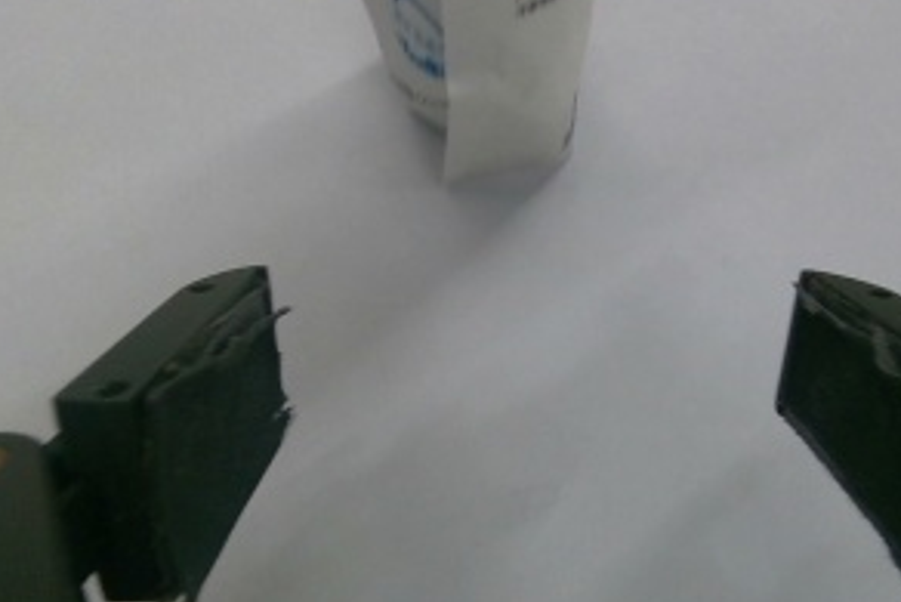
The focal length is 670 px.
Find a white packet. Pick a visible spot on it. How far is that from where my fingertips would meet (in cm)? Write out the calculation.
Where the fingertips would meet: pixel (516, 295), depth ~ 10.8 cm
White packet: pixel (479, 16), depth ~ 11.6 cm
Ahead = object depth - fingertip depth = 11.6 - 10.8 = 0.8 cm
Right of the fingertips ~ -0.6 cm
Down from the fingertips ~ -4.9 cm
Straight-line distance = sqrt(ahead**2 + right**2 + down**2) = sqrt(0.8**2 + (-0.6)**2 + (-4.9)**2) = 5.0 cm
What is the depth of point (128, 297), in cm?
14.3
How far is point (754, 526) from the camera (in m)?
0.127
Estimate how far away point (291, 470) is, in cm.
12.7
